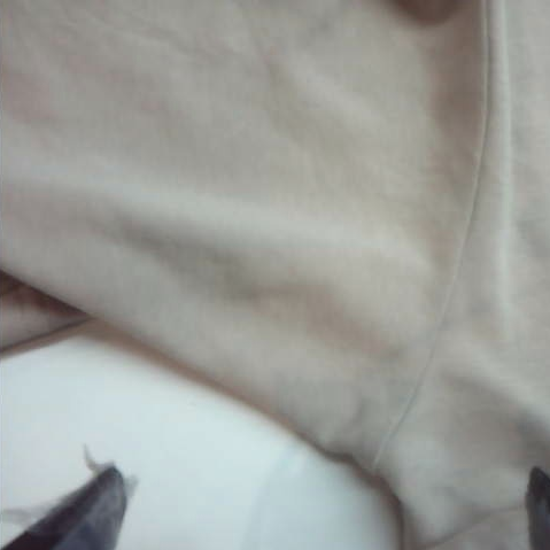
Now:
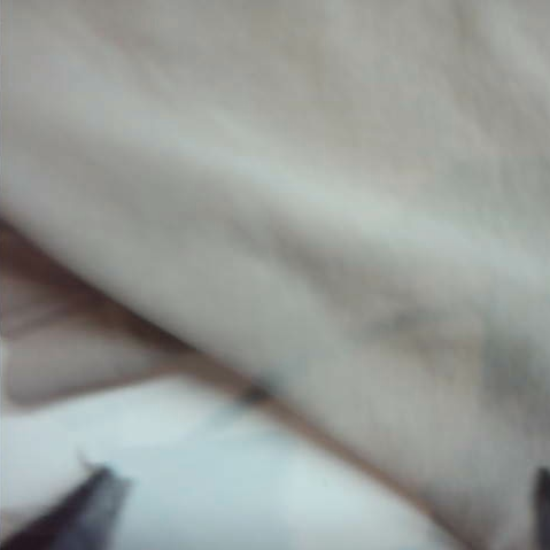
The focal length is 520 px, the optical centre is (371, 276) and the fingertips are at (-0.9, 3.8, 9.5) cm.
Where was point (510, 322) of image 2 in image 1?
[313, 271]
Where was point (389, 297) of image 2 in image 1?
[216, 262]
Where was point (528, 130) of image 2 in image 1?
[332, 138]
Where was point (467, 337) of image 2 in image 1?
[280, 285]
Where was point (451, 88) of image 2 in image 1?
[268, 117]
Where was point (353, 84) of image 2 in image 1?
[192, 124]
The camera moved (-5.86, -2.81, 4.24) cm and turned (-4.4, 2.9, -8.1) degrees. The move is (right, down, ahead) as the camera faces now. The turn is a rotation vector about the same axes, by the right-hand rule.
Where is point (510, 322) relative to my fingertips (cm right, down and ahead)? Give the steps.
Same point in image 1: (313, 271)
Lens distortion: small
Corrected for the turn = (313, 271) rotated by (4.4, -2.9, 8.1) degrees = (290, 221)
Parallax in x = 290 - 510 = -220 px
Pixels from centre = 290 - 371 = -81 px
Depth = (focal length * move right - pixels from centre * move ahead) / parallax = (520 * (-5.86) - (-81) * 4.24) / (-220) = (-3047.2 - (-343.44)) / (-220) = -2703.76 / (-220) = 12.3 cm
Right of the camera = (x - centre x) * depth / focal length = (510 - 371) * 12.3 / 520 = 3.3 cm
Down from the camera = (y - centre y) * depth / focal length = (322 - 276) * 12.3 / 520 = 1.1 cm
Offset = (right, down, depth) - fingertips = (3.3, 1.1, 12.3) - (-0.9, 3.8, 9.5) = (4.2, -2.7, 2.8) cm
Between the fingers? no
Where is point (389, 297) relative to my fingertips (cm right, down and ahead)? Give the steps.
Same point in image 1: (216, 262)
Lens distortion: small
Corrected for the turn = (216, 262) rotated by (4.4, -2.9, 8.1) degrees = (192, 197)
Parallax in x = 192 - 389 = -197 px
Pixels from centre = 192 - 371 = -179 px
Depth = (focal length * move right - pixels from centre * move ahead) / parallax = (520 * (-5.86) - (-179) * 4.24) / (-197) = (-3047.2 - (-758.96)) / (-197) = -2288.24 / (-197) = 11.6 cm
Right of the camera = (x - centre x) * depth / focal length = (389 - 371) * 11.6 / 520 = 0.4 cm
Down from the camera = (y - centre y) * depth / focal length = (297 - 276) * 11.6 / 520 = 0.5 cm
Offset = (right, down, depth) - fingertips = (0.4, 0.5, 11.6) - (-0.9, 3.8, 9.5) = (1.3, -3.3, 2.1) cm
Between the fingers? no
